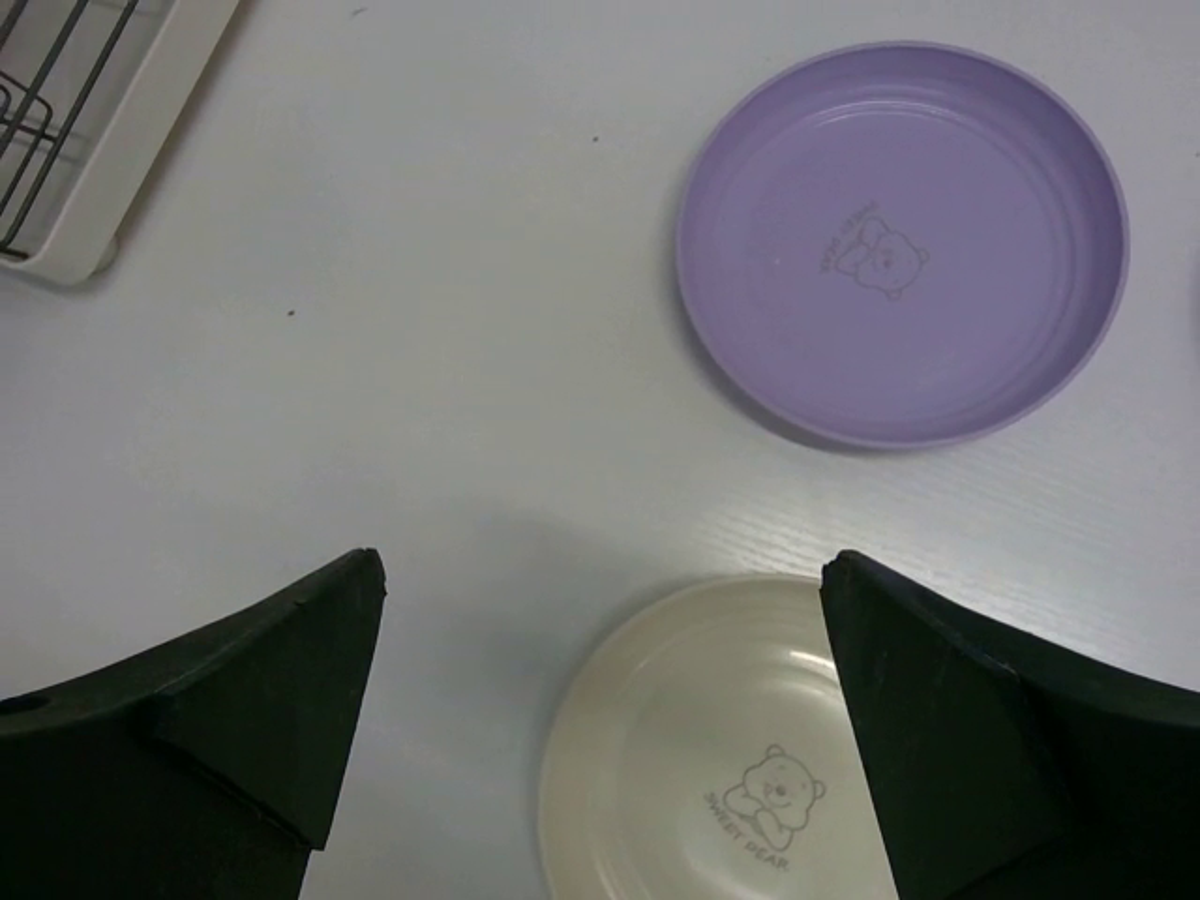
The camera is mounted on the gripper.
(1) Let's figure out how wide the lilac plate at (900,244) is. Give it in inches. A rough figure will do. Just the number.
Solution: 8
(2) distance camera the cream plate at (732,750)
Give it in inches. A rough figure will do. Just the number.
Solution: 13
